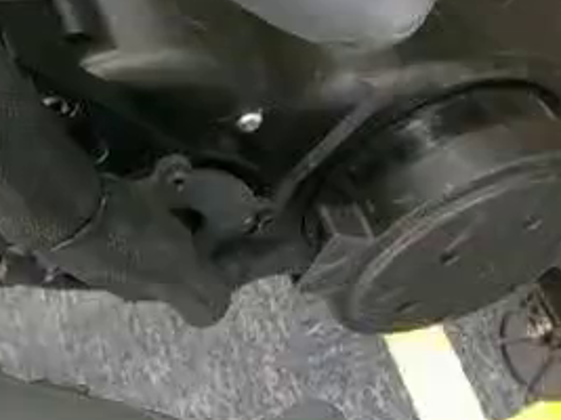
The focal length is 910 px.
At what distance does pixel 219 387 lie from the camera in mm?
1052

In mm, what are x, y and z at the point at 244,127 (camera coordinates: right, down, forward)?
(-10, -26, 293)

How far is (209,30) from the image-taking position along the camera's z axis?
28.1cm

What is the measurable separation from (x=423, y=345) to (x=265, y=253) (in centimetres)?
62.5

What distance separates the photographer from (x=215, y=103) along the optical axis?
0.281 meters

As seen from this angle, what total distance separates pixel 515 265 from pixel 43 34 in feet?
0.639

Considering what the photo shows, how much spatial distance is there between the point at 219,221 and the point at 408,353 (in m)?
0.651

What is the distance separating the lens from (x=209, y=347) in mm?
1075

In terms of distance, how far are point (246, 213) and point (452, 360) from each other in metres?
0.630

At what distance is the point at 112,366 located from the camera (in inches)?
45.10

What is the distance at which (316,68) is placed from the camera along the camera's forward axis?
301mm

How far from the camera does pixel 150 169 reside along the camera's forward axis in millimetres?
278

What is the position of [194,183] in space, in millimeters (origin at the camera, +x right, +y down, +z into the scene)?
(-25, -8, 287)

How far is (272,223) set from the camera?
0.323 metres

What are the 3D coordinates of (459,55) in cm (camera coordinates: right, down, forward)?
(6.4, -5.5, 31.9)

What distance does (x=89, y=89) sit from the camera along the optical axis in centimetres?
25.5

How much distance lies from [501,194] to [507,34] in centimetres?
7.1
